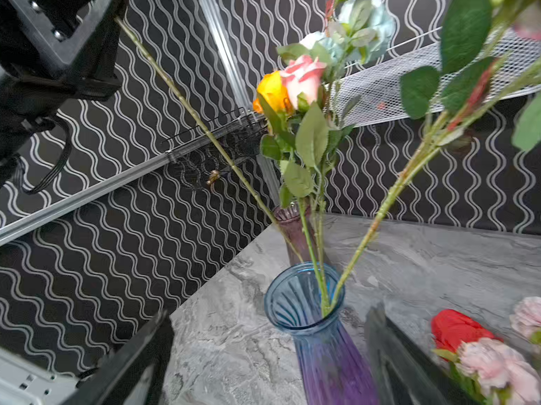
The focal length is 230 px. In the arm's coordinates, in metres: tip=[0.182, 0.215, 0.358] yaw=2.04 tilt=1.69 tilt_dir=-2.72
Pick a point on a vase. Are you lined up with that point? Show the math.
Vase: at (332, 365)
Where the gripper would land if it went straight down: below the picture
Gap right in the picture ≈ 0.001 m
Gap up in the picture ≈ 0.130 m
Picture right, in the arm's axes = (cos(yaw), sin(yaw)) = (cos(2.04), sin(2.04)) = (-0.452, 0.892)
Picture up, in the arm's axes = (-sin(yaw), cos(yaw)) = (-0.892, -0.452)
Move = gap right × picture right + gap up × picture up = 0.001 × (-0.452, 0.892) + 0.130 × (-0.892, -0.452) = (-0.116, -0.058) m
Goal = tip + move = (0.182, 0.215) + (-0.116, -0.058) = (0.066, 0.157) m
Length of the move = √((-0.116)² + (-0.058)²) = 0.130 m
Lined up (within 0.02 m)? 0.130 ≥ 0.02, so no
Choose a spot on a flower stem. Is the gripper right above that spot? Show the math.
Flower stem: at (121, 22)
Where the gripper would land if it went straight down: below the picture
Gap right in the picture ≈ -0.064 m
Gap up in the picture ≈ 0.139 m
Picture right, in the arm's axes = (cos(yaw), sin(yaw)) = (cos(2.04), sin(2.04)) = (-0.452, 0.892)
Picture up, in the arm's axes = (-sin(yaw), cos(yaw)) = (-0.892, -0.452)
Move = gap right × picture right + gap up × picture up = -0.064 × (-0.452, 0.892) + 0.139 × (-0.892, -0.452) = (-0.095, -0.120) m
Goal = tip + move = (0.182, 0.215) + (-0.095, -0.120) = (0.087, 0.095) m
Length of the move = √((-0.095)² + (-0.120)²) = 0.153 m
Lined up (within 0.02 m)? 0.153 ≥ 0.02, so no
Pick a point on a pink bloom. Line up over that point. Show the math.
Pink bloom: at (302, 76)
Where the gripper would land if it went straight down: below the picture
Gap right in the picture ≈ 0.068 m
Gap up in the picture ≈ 0.212 m
Picture right, in the arm's axes = (cos(yaw), sin(yaw)) = (cos(2.04), sin(2.04)) = (-0.452, 0.892)
Picture up, in the arm's axes = (-sin(yaw), cos(yaw)) = (-0.892, -0.452)
Move = gap right × picture right + gap up × picture up = 0.068 × (-0.452, 0.892) + 0.212 × (-0.892, -0.452) = (-0.220, -0.035) m
Goal = tip + move = (0.182, 0.215) + (-0.220, -0.035) = (-0.038, 0.180) m
Length of the move = √((-0.220)² + (-0.035)²) = 0.223 m
Lined up already (within 0.02 m)? 0.223 ≥ 0.02, so no
